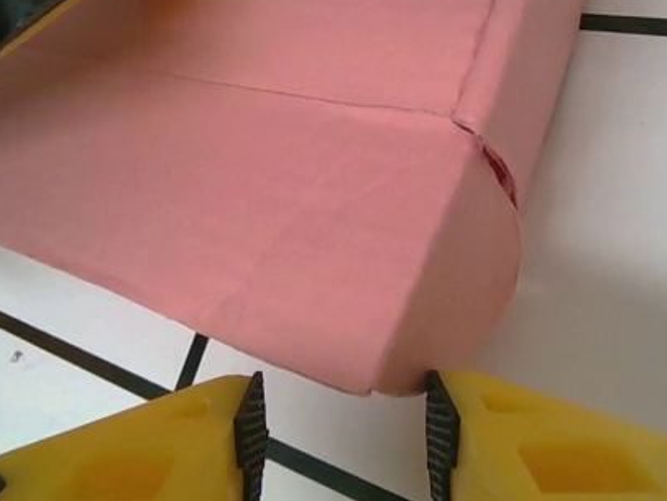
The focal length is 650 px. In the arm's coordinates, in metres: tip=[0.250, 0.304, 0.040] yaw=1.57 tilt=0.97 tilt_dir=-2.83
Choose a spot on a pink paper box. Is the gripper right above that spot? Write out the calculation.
Pink paper box: pixel (275, 140)
Spot straight below the gripper: (412, 420)
Error right in the image ≈ -0.005 m
Error up in the image ≈ 0.037 m
Image right, in the arm's axes = (cos(yaw), sin(yaw)) = (cos(1.57), sin(1.57)) = (0.001, 1.000)
Image up, in the arm's axes = (-sin(yaw), cos(yaw)) = (-1.000, 0.001)
Move = error right * image right + error up * image up = -0.005 * (0.001, 1.000) + 0.037 * (-1.000, 0.001) = (-0.037, -0.005) m
Goal = tip + move = (0.250, 0.304) + (-0.037, -0.005) = (0.213, 0.299) m
Distance to move = sqrt((-0.037)^2 + (-0.005)^2) = 0.037 m
Lined up (within 0.02 m)? 0.037 >= 0.02, so no
